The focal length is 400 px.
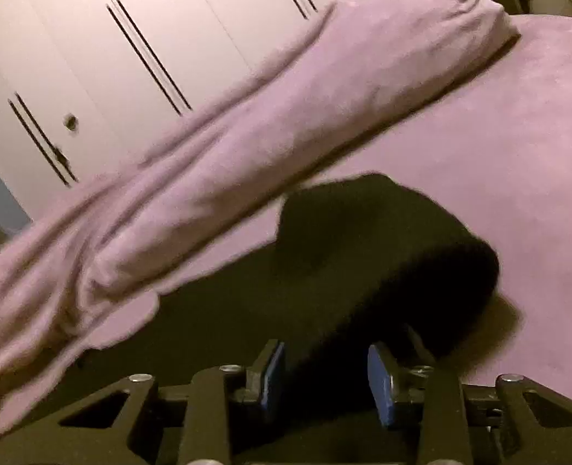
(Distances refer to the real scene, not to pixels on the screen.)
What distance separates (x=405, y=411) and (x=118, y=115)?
222.2 cm

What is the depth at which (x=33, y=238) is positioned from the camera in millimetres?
649

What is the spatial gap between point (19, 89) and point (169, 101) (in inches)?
37.46

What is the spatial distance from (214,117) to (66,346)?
0.528 metres

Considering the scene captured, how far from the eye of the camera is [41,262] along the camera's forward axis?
0.630m

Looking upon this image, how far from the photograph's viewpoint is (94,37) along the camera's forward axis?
5.911 feet

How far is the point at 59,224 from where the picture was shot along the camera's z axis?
66.4cm

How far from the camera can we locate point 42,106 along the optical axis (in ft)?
6.320

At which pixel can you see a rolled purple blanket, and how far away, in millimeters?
[264, 104], 570 millimeters

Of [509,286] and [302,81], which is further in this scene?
[302,81]

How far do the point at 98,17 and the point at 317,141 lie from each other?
1918 mm

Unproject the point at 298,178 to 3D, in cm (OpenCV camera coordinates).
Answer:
(1.6, -7.1, 53.1)

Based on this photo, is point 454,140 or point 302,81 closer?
point 454,140

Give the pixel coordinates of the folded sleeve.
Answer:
(401, 257)

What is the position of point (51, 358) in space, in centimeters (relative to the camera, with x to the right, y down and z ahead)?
(-43.6, 22.1, 63.3)

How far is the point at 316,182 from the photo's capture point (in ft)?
1.617

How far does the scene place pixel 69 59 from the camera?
1838mm

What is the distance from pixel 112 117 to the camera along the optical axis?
1.991 meters

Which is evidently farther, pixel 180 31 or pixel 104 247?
pixel 180 31
